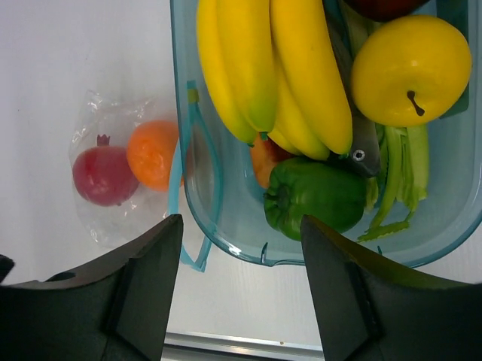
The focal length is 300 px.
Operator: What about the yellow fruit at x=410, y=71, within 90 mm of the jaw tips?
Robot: no
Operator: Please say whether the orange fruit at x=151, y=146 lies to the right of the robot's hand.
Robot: no
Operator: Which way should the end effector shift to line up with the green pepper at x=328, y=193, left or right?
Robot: right
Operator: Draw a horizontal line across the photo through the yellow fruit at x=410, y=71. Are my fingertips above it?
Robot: no
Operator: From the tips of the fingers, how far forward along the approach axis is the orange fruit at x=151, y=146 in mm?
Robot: 160 mm
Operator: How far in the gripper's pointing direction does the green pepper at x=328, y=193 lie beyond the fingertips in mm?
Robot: 73 mm
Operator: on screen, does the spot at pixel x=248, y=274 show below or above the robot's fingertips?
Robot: below
